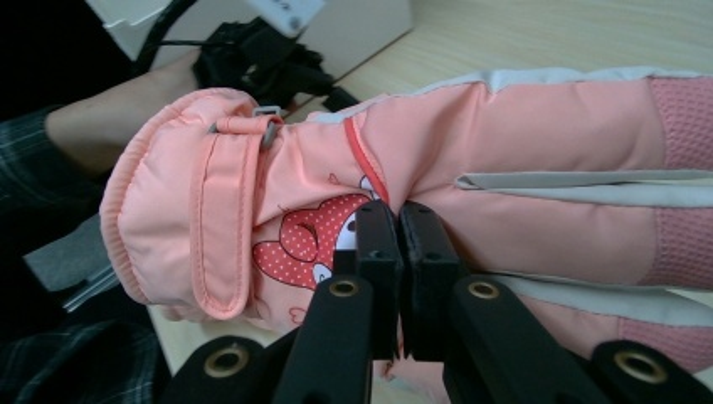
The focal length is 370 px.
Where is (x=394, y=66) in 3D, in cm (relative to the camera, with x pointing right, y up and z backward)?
(4.2, 14.7, -39.6)

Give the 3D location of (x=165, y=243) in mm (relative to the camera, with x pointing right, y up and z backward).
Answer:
(-80, -17, -153)

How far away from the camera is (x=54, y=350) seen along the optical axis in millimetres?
314

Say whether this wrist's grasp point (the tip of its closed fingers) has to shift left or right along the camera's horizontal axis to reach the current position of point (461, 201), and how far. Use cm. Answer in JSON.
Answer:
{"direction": "right", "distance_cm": 2.1}

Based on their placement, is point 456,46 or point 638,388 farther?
point 456,46

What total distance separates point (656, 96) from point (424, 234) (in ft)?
0.214

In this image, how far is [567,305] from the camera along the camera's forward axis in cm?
9.3

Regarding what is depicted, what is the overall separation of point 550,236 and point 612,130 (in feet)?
0.097

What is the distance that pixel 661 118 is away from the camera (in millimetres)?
86

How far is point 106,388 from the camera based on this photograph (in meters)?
0.300

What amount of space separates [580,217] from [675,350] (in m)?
0.037

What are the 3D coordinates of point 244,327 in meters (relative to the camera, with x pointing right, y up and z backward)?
(-0.079, -0.089, -0.258)

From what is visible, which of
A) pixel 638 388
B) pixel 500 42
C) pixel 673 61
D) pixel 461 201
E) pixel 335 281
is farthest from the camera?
pixel 500 42

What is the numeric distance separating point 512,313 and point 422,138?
0.057 metres

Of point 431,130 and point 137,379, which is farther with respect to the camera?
point 137,379

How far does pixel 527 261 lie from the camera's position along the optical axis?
99 millimetres

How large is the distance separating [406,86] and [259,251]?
28.0cm

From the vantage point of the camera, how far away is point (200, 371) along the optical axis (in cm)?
5.4

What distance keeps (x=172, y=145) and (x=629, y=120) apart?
0.158 m

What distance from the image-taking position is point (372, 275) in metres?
0.076

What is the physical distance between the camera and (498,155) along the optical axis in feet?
0.323

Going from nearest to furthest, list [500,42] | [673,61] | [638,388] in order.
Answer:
1. [638,388]
2. [673,61]
3. [500,42]

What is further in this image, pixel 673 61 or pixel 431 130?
pixel 673 61

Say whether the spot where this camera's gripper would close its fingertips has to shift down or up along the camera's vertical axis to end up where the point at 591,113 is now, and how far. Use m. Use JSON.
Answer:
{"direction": "up", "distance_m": 0.029}

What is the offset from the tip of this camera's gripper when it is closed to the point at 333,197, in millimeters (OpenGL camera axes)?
(-17, 8, -15)

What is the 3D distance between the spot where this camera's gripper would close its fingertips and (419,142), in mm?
26

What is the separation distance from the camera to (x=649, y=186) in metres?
0.090
